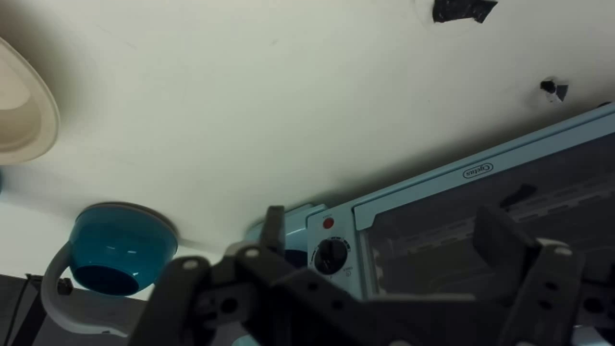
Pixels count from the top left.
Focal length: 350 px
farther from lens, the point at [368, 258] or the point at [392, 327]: The point at [368, 258].
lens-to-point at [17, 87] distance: 294 mm.
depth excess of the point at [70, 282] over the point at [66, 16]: 305 mm.
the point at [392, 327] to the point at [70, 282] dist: 647 mm.
